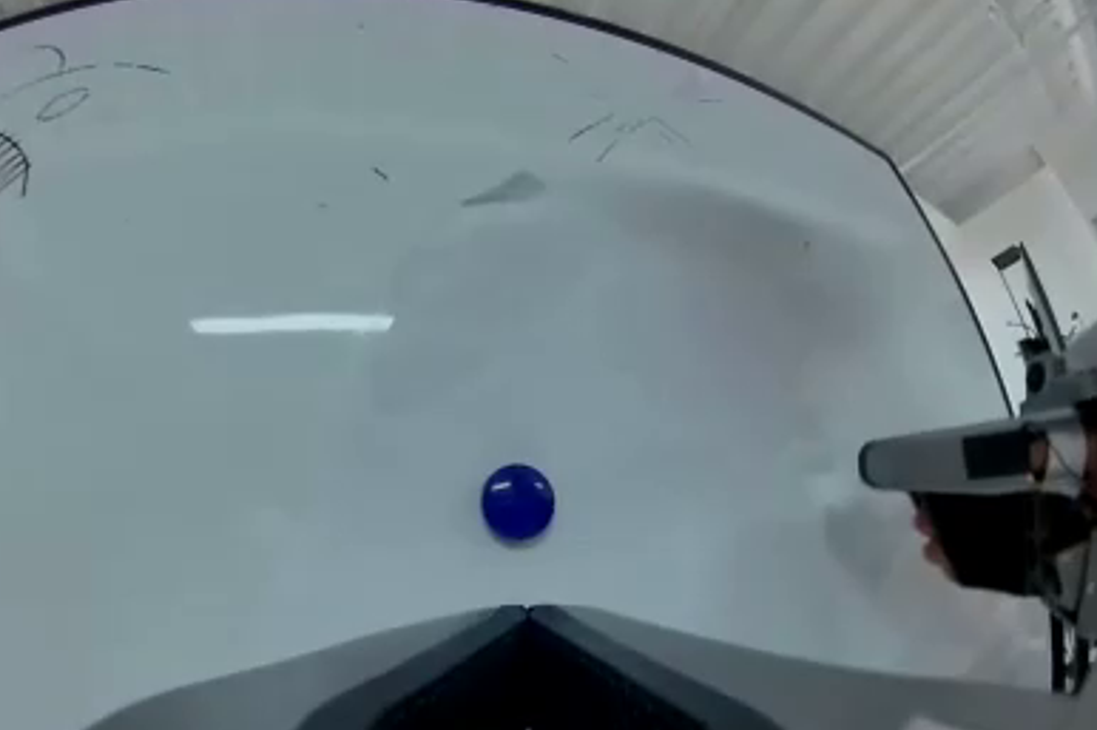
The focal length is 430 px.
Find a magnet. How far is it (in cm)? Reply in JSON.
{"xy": [518, 501], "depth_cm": 16.0}
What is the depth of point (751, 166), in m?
0.317
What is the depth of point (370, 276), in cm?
18.3
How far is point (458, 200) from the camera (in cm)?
21.2
